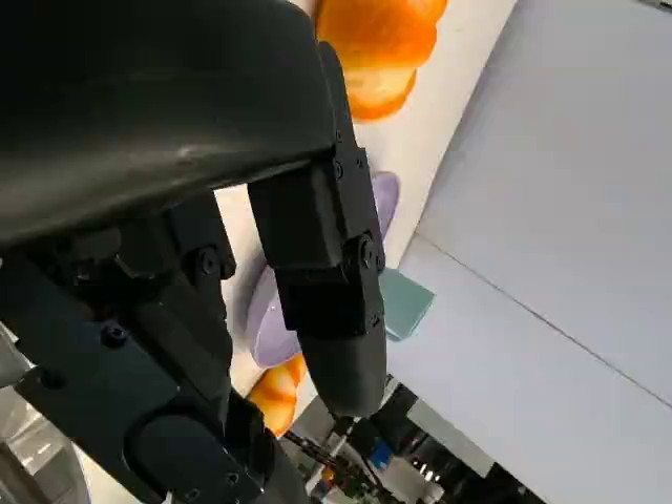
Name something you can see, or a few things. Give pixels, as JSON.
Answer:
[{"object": "plate", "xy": [264, 320]}]

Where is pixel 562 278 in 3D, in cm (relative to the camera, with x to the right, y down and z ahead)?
(30.5, 3.5, 57.0)

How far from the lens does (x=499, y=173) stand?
0.557 meters

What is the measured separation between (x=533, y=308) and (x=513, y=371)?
0.483 ft

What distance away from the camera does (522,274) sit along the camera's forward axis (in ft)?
1.988

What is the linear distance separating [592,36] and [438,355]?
1.906ft

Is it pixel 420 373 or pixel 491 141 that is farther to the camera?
pixel 420 373

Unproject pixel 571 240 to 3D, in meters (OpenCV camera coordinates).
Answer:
(0.300, -0.017, 0.537)

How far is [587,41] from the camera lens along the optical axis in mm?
432

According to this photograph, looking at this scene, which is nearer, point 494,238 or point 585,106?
point 585,106

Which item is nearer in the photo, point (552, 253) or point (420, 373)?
point (552, 253)

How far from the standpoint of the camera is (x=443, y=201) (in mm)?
635

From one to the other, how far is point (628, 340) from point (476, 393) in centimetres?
31.5

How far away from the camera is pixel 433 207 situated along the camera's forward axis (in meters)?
0.654

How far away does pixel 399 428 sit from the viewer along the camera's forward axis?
217.2cm

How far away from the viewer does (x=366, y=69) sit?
0.202 meters

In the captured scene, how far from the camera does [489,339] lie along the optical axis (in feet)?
2.319

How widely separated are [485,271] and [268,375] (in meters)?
0.376
